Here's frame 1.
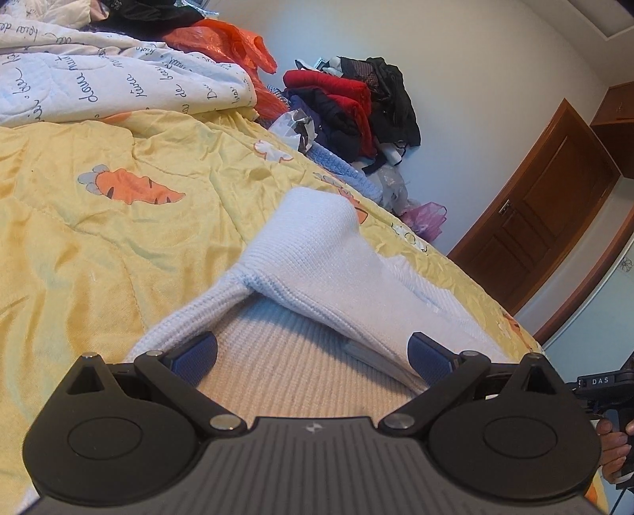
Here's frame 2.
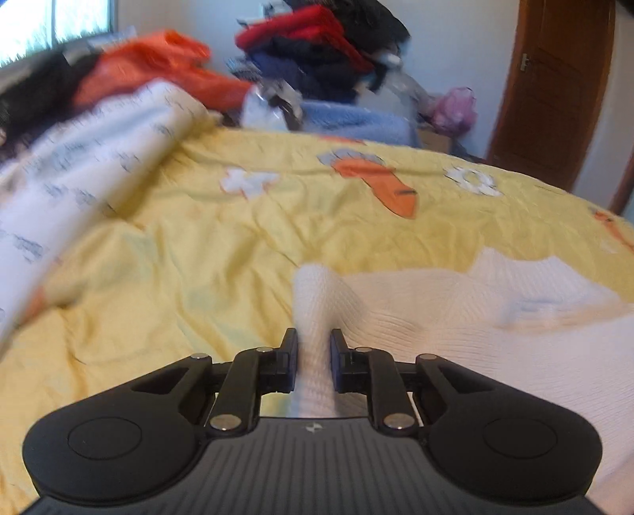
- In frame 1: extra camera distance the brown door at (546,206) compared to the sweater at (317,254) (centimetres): 166.3
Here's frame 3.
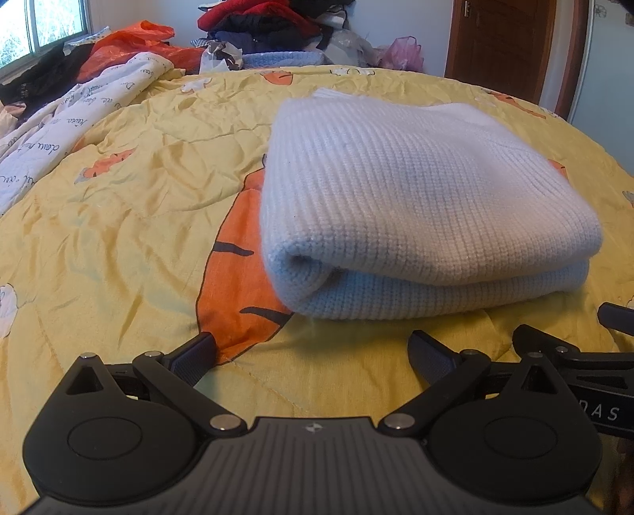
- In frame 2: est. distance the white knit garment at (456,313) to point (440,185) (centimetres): 22.7
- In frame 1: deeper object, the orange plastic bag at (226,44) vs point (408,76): point (408,76)
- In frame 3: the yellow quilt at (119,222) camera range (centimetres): 20.7
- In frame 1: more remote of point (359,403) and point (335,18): point (335,18)
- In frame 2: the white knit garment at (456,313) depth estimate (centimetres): 19.6
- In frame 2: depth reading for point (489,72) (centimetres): 146.0
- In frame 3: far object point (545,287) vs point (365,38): point (365,38)
